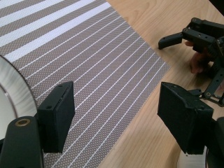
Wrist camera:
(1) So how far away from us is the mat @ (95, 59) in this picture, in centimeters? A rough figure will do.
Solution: ~22 cm
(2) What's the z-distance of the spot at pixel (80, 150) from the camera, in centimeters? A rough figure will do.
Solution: ~17 cm
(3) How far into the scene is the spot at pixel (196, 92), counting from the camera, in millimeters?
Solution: ~228 mm
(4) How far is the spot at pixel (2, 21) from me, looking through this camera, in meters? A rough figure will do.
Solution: ~0.18 m
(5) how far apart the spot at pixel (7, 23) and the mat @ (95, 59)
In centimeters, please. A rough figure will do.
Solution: ~12 cm
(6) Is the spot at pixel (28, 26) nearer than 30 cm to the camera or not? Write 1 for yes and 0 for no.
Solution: 1
